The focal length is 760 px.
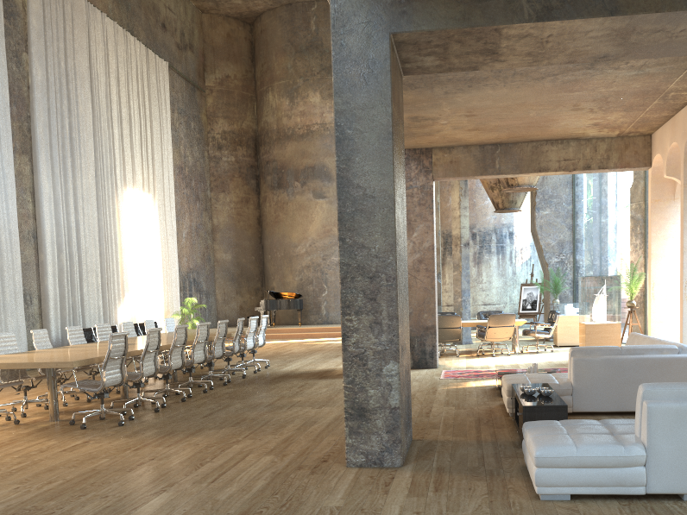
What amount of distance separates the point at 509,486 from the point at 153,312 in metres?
18.2

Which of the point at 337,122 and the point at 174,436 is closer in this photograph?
the point at 337,122

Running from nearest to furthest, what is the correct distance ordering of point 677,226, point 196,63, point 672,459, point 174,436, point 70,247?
point 672,459
point 174,436
point 677,226
point 70,247
point 196,63

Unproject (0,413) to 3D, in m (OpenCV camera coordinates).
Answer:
(-3.91, 1.78, 8.58)

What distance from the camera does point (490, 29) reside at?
19.2ft

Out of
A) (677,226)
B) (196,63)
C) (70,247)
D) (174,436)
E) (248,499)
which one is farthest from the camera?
(196,63)

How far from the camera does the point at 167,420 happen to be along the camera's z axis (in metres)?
8.47

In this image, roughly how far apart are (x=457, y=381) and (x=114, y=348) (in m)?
5.20

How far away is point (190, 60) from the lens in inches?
1070

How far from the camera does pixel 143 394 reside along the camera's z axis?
10225 millimetres

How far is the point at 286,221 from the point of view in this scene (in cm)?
2791

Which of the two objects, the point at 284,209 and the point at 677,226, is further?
the point at 284,209

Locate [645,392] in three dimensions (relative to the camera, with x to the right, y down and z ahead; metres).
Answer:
(1.91, 0.85, 4.68)

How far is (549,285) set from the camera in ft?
61.8

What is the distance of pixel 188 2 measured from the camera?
27390 mm

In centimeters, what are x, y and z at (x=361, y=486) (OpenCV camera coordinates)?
(12, 160, 515)

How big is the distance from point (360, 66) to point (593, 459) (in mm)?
3298

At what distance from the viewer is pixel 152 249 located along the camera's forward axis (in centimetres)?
2239

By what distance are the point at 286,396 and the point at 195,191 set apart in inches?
692

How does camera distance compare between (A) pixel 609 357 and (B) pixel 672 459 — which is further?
(A) pixel 609 357

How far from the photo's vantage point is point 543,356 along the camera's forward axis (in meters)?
15.0

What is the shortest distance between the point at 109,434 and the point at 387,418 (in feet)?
11.2

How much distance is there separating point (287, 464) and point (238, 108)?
24.5m
